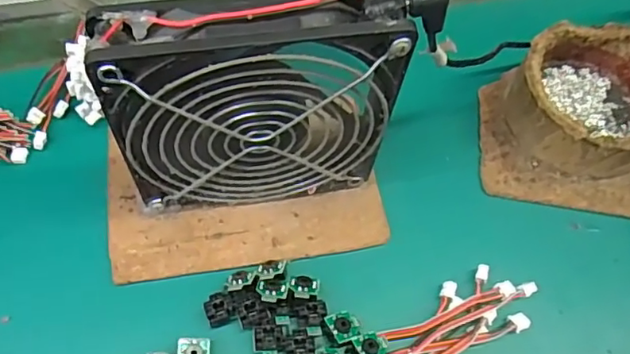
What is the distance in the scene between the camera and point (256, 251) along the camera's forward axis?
282mm

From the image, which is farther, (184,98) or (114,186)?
(114,186)

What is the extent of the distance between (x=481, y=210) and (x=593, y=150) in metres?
0.063

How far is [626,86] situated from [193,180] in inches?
10.39

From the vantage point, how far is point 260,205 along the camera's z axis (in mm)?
296

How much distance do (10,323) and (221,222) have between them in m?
0.113

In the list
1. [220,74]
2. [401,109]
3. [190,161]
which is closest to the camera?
[220,74]

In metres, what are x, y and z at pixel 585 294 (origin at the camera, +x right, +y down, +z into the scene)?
(0.137, 0.061, 0.291)

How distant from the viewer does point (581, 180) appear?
0.317 meters

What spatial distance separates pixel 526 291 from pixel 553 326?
0.021m

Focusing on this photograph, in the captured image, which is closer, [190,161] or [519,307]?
[190,161]

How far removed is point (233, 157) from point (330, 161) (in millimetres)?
49

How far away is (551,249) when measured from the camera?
299 millimetres

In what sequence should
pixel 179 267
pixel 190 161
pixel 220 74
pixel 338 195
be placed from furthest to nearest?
pixel 338 195 > pixel 179 267 > pixel 190 161 > pixel 220 74

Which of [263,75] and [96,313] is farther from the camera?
[96,313]

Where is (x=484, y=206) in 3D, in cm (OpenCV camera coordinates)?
(9.2, 1.6, 30.8)

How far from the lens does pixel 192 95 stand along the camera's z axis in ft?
0.680

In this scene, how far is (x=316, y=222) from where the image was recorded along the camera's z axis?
0.960 ft

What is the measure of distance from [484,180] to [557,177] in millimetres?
40

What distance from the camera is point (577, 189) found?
31.7 centimetres

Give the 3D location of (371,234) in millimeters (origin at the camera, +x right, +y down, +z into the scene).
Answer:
(29, 30, 292)

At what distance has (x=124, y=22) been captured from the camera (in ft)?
0.643

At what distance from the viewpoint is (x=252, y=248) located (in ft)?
0.927
